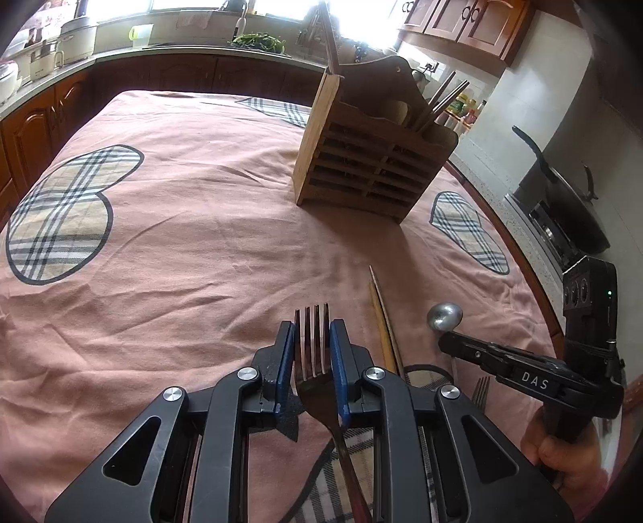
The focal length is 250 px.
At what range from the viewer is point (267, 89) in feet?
3.323

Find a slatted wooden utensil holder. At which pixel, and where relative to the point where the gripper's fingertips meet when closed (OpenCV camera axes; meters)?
[370,161], offset (0.059, -0.134, 0.091)

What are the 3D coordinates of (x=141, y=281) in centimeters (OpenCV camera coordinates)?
(-11.5, 1.2, 14.1)

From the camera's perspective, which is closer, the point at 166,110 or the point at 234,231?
the point at 234,231

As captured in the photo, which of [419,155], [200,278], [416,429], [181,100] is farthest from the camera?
[181,100]

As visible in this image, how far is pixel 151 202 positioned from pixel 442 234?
1.172ft

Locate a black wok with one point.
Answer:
(562, 193)

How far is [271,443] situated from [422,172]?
27.7 cm

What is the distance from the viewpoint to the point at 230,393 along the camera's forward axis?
0.065 meters

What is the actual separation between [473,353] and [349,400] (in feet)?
0.473

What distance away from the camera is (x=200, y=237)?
0.183 meters

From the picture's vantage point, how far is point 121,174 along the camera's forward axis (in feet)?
0.633

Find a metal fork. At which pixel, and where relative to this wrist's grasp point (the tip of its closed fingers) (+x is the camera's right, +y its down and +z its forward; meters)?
[313,346], offset (0.002, 0.008, -0.007)

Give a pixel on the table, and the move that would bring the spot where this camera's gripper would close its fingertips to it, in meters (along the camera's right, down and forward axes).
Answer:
(180, 241), offset (-0.099, -0.052, 0.043)

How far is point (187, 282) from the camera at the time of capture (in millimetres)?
155

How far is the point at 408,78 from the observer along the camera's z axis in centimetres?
20.1

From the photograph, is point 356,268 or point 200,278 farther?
point 356,268

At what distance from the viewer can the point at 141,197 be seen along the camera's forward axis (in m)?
0.184

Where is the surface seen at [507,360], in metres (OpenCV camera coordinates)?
(0.128, 0.062, 0.113)

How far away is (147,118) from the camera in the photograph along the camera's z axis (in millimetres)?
282

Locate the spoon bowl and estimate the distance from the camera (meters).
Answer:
(443, 316), 0.189 meters

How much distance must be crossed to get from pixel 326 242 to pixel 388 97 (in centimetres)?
17.5
